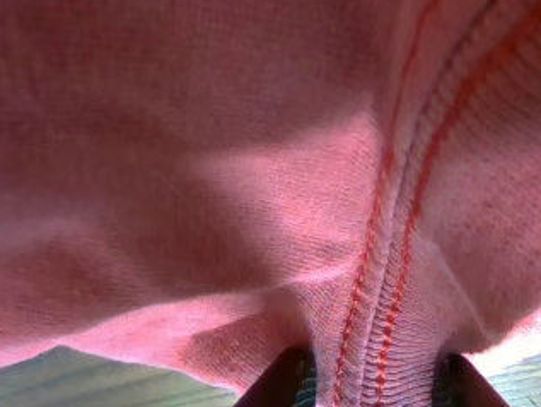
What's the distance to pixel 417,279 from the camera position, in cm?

10.3 cm

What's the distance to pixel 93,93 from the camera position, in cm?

9.6 cm

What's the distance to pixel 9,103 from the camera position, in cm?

9.8 cm

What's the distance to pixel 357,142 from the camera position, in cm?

9.9 cm

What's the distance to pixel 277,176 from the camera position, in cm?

10.5 cm

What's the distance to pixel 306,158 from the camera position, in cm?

10.3 cm

